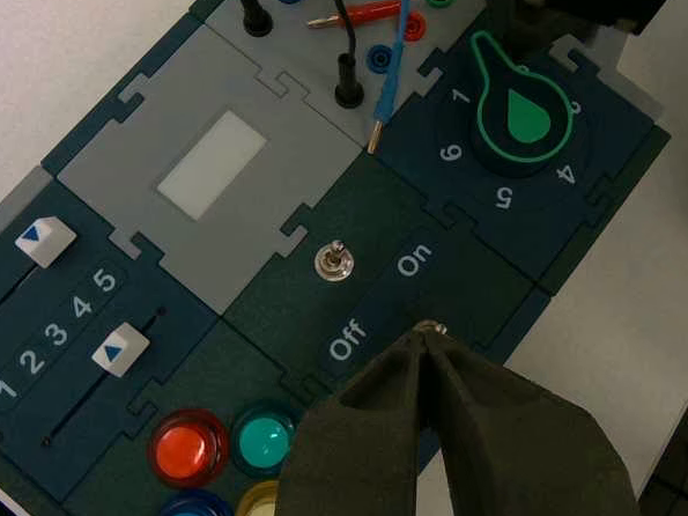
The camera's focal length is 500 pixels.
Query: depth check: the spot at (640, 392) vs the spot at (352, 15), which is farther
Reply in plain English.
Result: The spot at (640, 392) sits farther back.
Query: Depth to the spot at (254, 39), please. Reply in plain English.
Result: I'd estimate 0.25 meters.
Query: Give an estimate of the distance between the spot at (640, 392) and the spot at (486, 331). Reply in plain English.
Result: approx 0.14 meters
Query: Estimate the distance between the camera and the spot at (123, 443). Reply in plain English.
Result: 0.22 meters from the camera.
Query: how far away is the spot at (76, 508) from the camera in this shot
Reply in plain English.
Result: Around 0.22 meters.
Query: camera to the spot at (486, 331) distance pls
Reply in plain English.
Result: About 0.22 meters.
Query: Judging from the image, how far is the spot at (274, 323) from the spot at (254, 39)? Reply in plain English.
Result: ~0.14 meters
